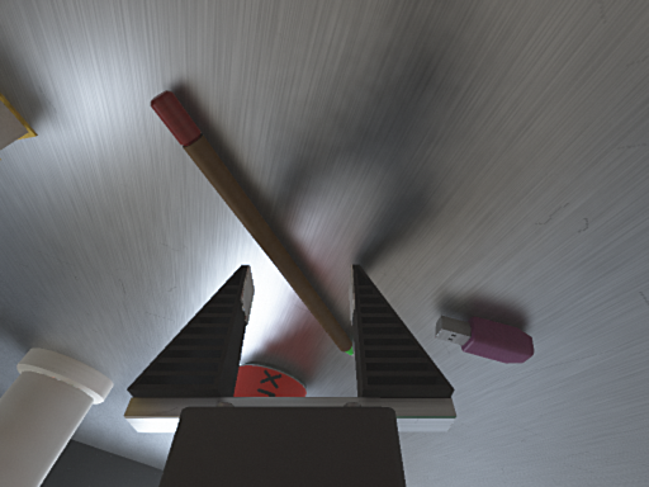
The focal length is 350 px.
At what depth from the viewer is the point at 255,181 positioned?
4.74 inches

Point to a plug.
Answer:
(487, 339)

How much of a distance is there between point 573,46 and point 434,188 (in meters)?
0.045

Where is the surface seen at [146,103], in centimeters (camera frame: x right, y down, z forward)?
(-5.5, -4.3, 10.8)

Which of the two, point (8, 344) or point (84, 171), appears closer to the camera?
point (84, 171)

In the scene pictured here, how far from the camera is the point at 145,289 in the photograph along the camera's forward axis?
20.0 centimetres

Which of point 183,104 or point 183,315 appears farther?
point 183,315

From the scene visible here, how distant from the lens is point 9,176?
0.500 feet

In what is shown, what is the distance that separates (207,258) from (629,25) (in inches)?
6.09

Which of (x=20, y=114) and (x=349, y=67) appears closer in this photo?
(x=349, y=67)

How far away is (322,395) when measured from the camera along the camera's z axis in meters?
0.255

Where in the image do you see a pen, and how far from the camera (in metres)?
[245, 211], 0.123 metres

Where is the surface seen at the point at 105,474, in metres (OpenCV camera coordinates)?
(-0.608, 0.643, 0.975)

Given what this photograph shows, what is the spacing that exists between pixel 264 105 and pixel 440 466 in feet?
1.125

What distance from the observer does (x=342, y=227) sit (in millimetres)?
126

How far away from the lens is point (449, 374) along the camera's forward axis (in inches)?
7.36

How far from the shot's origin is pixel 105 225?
0.531 feet

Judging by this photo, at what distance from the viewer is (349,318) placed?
17.0cm

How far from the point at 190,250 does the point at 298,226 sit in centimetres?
6.0
